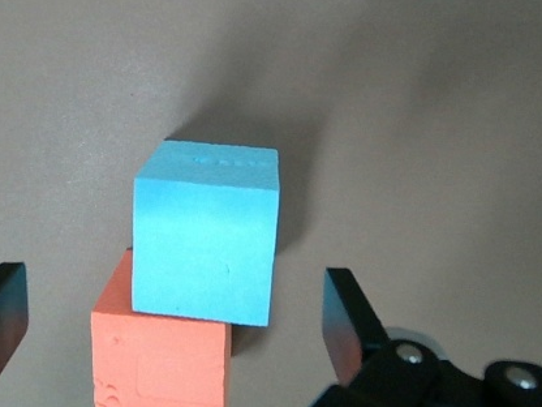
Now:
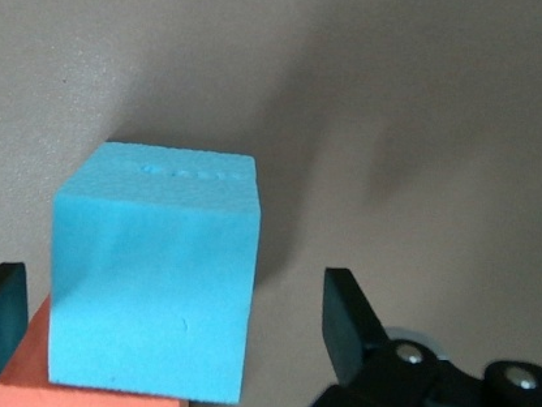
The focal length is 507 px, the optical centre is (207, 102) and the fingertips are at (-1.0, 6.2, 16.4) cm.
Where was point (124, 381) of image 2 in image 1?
[185, 310]
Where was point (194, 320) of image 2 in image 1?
[234, 265]
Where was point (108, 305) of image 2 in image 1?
[173, 256]
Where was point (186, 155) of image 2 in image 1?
[226, 149]
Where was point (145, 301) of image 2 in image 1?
[199, 253]
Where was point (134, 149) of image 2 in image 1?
[186, 145]
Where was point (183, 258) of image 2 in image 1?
[225, 222]
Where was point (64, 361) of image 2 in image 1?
[143, 296]
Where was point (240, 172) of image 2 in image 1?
[266, 161]
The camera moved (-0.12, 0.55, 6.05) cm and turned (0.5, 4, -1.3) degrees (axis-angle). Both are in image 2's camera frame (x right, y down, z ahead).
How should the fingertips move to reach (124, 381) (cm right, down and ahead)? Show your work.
Same point in image 1: (185, 310)
Lens distortion: small
With the camera's turn undone = (185, 310) rotated by (-0.5, -4, 1.3) degrees = (144, 315)
Parallax in y = 315 - 381 = -66 px
Pixels from centre = 315 - 102 = 213 px
Depth = (focal length × move down - pixels from centre × move ahead) / parallax = (507 × 0.55 - 213 × 6.05) / (-66) = (278.85 - 1288.65) / (-66) = -1009.8 / (-66) = 15.3 cm
Right of the camera = (x - centre x) × depth / focal length = (124 - 207) × 15.3 / 507 = -2.5 cm
Down from the camera = (y - centre y) × depth / focal length = (381 - 102) × 15.3 / 507 = 8.4 cm
Offset = (right, down, depth) - fingertips = (-2.5, 8.4, 15.3) - (-1.0, 6.2, 16.4) = (-1.5, 2.2, -1.1) cm
Between the fingers? no
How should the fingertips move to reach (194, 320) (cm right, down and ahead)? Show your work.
Same point in image 1: (234, 265)
Lens distortion: small
With the camera's turn undone = (234, 265) rotated by (-0.5, -4, 1.3) degrees = (195, 270)
Parallax in y = 270 - 320 = -50 px
Pixels from centre = 270 - 102 = 168 px
Depth = (focal length × move down - pixels from centre × move ahead) / parallax = (507 × 0.55 - 168 × 6.05) / (-50) = (278.85 - 1016.4) / (-50) = -737.55 / (-50) = 14.8 cm
Right of the camera = (x - centre x) × depth / focal length = (194 - 207) × 14.8 / 507 = -0.4 cm
Down from the camera = (y - centre y) × depth / focal length = (320 - 102) × 14.8 / 507 = 6.4 cm
Offset = (right, down, depth) - fingertips = (-0.4, 6.4, 14.8) - (-1.0, 6.2, 16.4) = (0.6, 0.2, -1.6) cm
Between the fingers? yes
